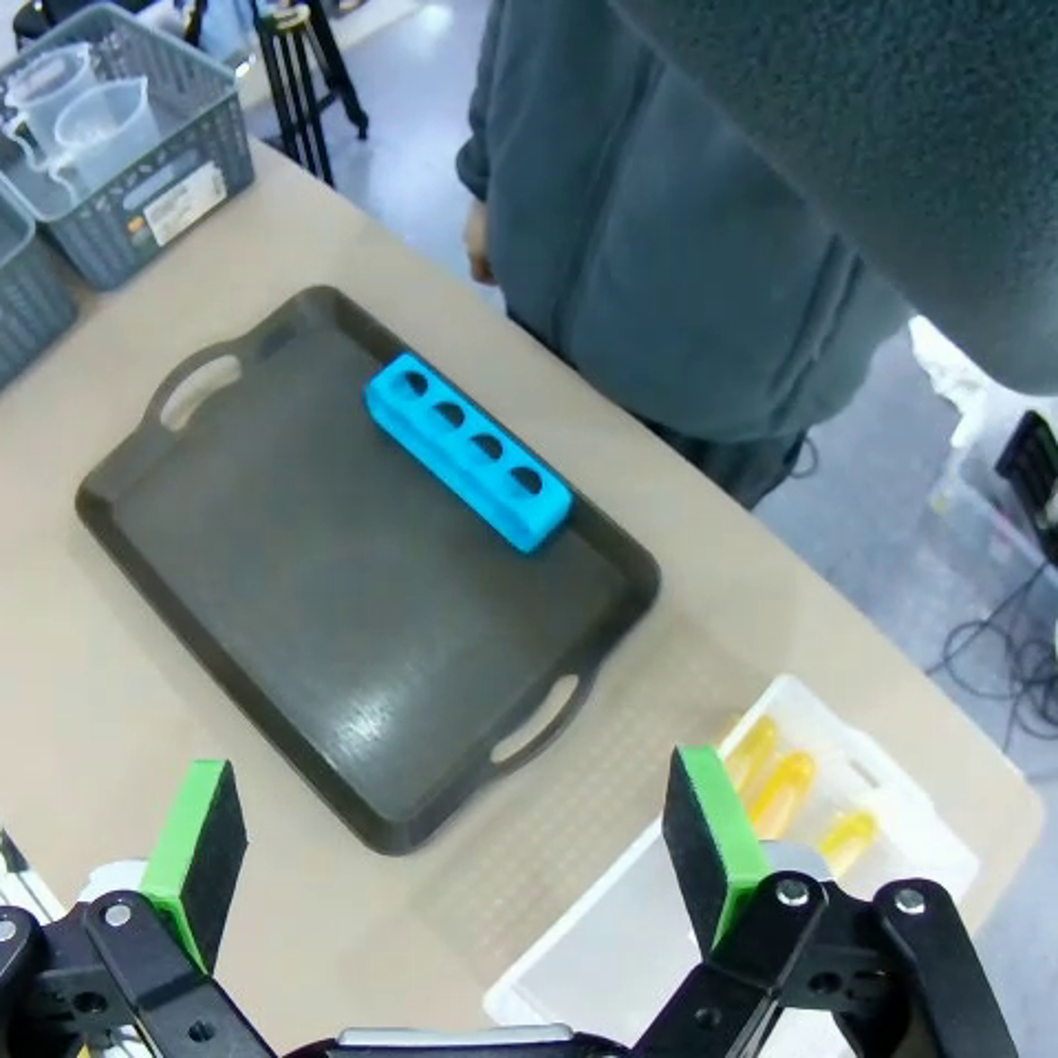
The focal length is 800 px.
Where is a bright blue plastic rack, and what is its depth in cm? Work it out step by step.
Location: (457, 441)
Endpoints: (380, 370), (554, 528)
Size in pixels = √((554 − 380)² + (528 − 370)²) = 235 px
Actual size ≈ 17.7 cm
Depth = focal length × actual size ÷ size in pixels = 800 × 17.7 ÷ 235 = 60.3 cm
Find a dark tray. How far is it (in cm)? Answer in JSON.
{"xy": [375, 627], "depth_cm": 58.3}
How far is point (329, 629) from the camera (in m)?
0.584
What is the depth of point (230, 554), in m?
0.608
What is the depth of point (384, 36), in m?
2.096
